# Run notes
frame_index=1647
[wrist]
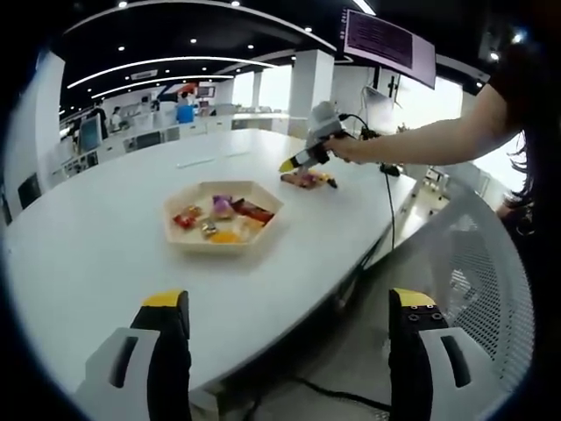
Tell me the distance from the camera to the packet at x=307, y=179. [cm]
47.5
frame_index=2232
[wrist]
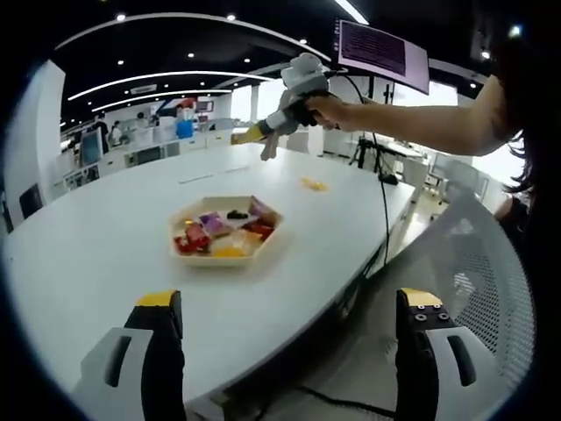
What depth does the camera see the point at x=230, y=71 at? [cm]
456.7
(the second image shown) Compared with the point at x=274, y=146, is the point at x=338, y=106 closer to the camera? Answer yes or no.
yes
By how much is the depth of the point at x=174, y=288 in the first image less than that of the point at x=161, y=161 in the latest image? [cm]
67.2
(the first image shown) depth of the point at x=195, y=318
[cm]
15.8
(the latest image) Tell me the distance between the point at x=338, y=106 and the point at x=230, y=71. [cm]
651.9
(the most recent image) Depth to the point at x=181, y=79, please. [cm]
432.4
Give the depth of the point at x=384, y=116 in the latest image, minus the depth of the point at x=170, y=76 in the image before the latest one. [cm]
-436.3
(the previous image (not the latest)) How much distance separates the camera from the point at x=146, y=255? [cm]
21.6
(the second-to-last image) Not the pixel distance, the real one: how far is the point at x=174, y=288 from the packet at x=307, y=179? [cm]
39.2
